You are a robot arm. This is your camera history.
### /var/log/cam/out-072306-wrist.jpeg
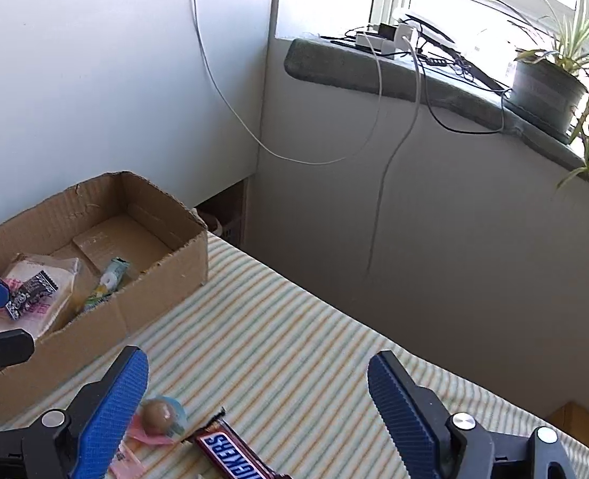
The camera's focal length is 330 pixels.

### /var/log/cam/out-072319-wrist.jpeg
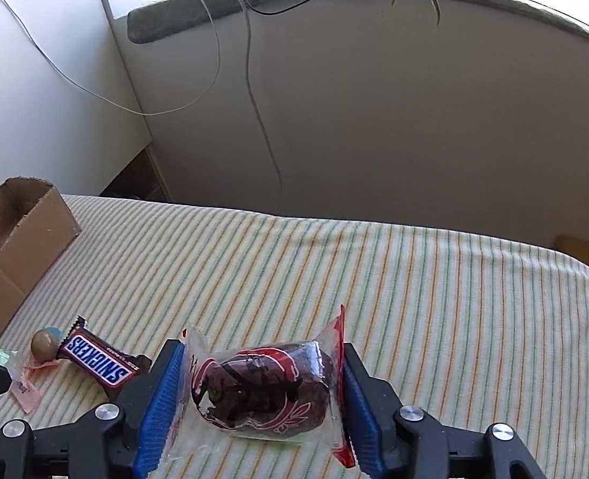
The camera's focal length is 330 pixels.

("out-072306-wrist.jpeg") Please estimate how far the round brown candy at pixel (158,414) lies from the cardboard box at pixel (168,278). Estimated: 109mm.
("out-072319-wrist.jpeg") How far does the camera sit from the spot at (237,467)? Approximately 146mm.
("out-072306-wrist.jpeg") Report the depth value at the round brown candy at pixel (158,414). That's 187mm.
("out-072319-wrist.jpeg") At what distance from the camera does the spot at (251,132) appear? Roughly 608mm from the viewpoint.
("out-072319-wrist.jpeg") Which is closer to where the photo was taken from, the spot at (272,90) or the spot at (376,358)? The nearer one is the spot at (376,358).
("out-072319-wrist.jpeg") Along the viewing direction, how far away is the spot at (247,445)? Close to 156mm.
